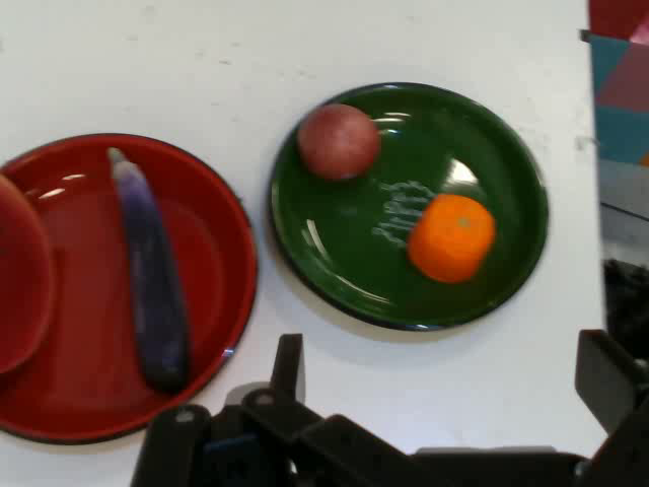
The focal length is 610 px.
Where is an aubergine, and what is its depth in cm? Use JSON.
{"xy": [153, 275], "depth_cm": 44.7}
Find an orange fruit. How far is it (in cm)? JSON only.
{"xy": [451, 238], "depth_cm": 45.1}
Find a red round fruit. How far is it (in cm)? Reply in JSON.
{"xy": [340, 140], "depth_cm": 47.8}
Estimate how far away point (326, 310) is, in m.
0.48
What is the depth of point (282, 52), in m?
0.58
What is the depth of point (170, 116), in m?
0.55
